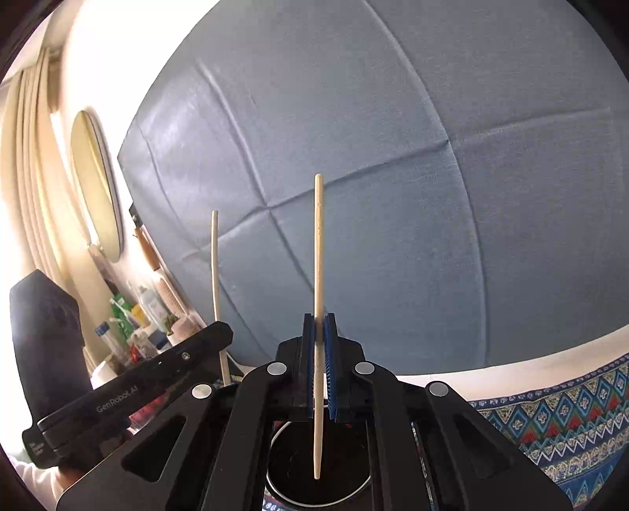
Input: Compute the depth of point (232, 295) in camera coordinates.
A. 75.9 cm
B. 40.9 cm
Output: B.
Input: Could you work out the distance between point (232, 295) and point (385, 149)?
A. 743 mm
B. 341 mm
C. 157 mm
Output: B.
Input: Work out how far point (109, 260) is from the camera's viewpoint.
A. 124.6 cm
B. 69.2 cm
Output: B.
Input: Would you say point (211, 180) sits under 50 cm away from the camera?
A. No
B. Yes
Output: B.
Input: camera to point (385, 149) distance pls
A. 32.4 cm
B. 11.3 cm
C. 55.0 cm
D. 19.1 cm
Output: D.
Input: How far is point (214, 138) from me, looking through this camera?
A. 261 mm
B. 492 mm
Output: A.
